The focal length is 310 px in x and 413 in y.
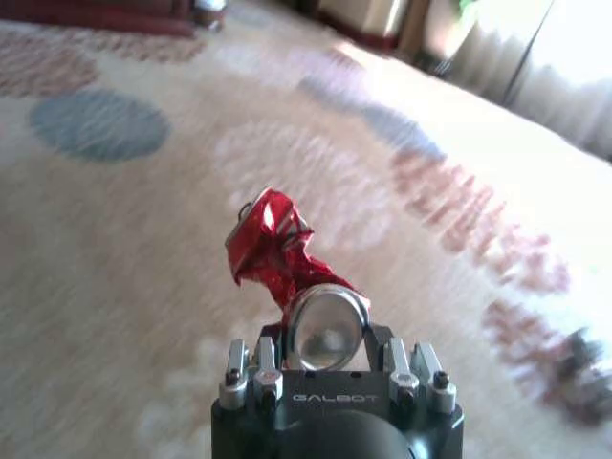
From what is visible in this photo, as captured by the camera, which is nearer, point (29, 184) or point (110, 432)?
point (110, 432)

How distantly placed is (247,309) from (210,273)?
0.256 feet

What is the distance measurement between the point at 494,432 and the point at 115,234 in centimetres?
63.6

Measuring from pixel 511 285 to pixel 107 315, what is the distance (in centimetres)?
88.3

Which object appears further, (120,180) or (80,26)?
(80,26)

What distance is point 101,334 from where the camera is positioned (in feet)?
1.236

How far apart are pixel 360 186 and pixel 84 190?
650 mm

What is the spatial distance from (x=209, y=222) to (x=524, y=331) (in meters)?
0.699

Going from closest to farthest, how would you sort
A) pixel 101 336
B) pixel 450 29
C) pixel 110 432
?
pixel 110 432 < pixel 101 336 < pixel 450 29

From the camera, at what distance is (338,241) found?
68.2 cm

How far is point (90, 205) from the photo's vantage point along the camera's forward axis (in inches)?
20.14

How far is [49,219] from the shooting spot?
46.6 cm

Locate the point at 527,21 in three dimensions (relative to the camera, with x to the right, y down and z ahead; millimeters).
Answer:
(1696, -1230, 2390)

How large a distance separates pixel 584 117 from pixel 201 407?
299.5cm

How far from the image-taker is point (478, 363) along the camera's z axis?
0.567 m

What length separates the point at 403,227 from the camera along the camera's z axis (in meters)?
0.828

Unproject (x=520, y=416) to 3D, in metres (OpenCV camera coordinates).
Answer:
(0.355, 0.231, 0.516)

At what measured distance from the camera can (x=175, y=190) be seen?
61.0 centimetres

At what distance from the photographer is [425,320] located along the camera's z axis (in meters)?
0.601

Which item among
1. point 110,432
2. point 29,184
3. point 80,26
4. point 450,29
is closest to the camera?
point 110,432

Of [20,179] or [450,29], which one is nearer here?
[20,179]

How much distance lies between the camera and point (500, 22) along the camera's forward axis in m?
2.492

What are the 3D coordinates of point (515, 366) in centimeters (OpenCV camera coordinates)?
(40.2, 19.4, 59.7)
